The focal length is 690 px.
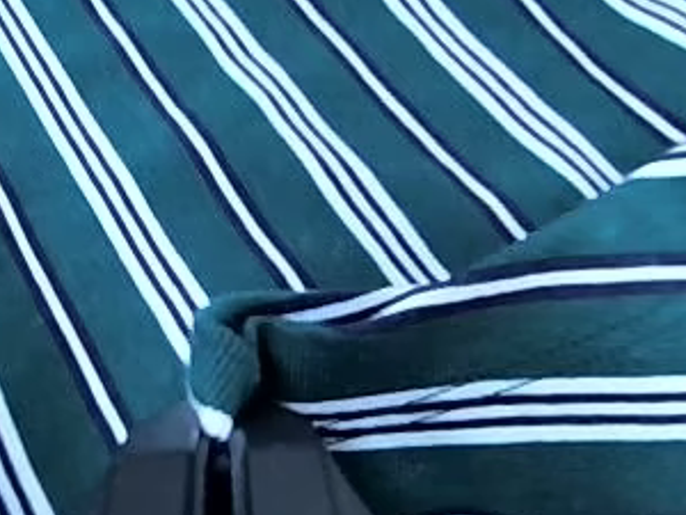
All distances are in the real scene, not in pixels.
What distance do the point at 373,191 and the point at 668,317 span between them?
55 mm

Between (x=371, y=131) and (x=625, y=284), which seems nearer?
(x=625, y=284)

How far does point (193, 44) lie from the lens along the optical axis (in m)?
0.154

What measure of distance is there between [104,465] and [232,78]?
0.280 ft

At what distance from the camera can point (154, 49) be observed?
15.3 cm

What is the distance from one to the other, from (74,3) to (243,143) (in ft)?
0.192

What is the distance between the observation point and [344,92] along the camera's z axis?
148 mm

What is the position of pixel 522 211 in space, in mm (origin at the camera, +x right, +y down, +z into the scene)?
(32, -8, 133)

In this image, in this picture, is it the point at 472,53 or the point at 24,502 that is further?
the point at 472,53

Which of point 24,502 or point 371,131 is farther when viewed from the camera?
point 371,131

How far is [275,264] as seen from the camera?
124mm

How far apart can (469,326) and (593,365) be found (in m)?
0.017

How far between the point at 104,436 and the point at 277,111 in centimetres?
7.5

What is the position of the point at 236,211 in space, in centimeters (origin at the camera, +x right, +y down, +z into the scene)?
(-2.0, -0.9, 13.0)

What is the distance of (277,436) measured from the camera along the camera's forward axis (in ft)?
0.291

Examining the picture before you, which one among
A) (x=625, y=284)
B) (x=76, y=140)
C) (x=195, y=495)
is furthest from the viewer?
(x=76, y=140)

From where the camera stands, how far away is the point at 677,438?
9.7 cm

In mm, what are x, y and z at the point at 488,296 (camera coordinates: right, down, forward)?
(20, 6, 102)

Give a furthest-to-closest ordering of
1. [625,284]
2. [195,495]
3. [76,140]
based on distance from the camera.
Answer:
[76,140], [625,284], [195,495]

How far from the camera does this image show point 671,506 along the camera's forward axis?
0.094 metres

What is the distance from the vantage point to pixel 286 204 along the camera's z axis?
0.132m

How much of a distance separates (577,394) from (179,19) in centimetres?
11.6

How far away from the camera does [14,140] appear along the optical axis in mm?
136
